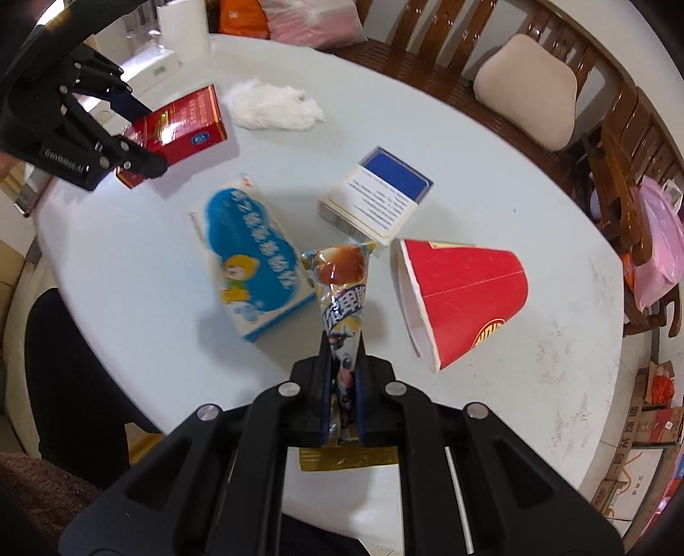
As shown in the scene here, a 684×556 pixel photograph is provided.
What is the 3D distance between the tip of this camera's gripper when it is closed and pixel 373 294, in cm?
6.7

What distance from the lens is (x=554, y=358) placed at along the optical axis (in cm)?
18.9

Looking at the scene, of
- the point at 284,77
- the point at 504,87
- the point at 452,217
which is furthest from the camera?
the point at 504,87

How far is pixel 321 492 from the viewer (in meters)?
0.138

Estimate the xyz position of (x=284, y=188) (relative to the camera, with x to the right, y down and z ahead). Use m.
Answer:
(-0.048, -0.072, 0.208)

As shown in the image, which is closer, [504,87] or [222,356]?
[222,356]

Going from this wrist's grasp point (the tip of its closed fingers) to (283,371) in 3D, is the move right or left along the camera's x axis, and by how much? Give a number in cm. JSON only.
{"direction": "left", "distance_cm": 4.0}

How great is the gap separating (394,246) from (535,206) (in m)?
0.209

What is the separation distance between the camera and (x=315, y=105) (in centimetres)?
23.4

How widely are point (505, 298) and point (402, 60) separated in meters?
0.995

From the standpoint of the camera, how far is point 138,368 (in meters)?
0.146

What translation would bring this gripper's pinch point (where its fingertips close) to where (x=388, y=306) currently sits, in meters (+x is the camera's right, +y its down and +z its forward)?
(0.032, -0.014, 0.058)

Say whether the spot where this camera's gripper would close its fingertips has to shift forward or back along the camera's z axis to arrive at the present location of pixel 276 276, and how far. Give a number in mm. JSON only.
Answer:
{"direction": "forward", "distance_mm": 33}

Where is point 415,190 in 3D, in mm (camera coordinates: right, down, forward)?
(59, -69, 201)

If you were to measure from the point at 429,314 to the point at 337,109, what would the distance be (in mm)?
238

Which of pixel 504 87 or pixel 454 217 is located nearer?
pixel 454 217

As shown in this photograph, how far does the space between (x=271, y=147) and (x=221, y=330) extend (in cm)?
16.8

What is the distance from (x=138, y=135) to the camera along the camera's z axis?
12.8cm

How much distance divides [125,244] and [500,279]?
299 mm

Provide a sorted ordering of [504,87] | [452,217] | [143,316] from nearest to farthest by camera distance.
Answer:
1. [143,316]
2. [452,217]
3. [504,87]

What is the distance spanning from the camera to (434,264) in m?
0.165

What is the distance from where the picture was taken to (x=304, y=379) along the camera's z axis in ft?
0.277

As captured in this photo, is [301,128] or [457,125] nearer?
[301,128]

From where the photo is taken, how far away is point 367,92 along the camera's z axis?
27.2cm

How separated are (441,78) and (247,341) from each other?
1.031 metres

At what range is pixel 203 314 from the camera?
6.60 inches

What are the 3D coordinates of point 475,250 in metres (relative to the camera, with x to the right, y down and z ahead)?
(0.096, -0.018, 0.173)
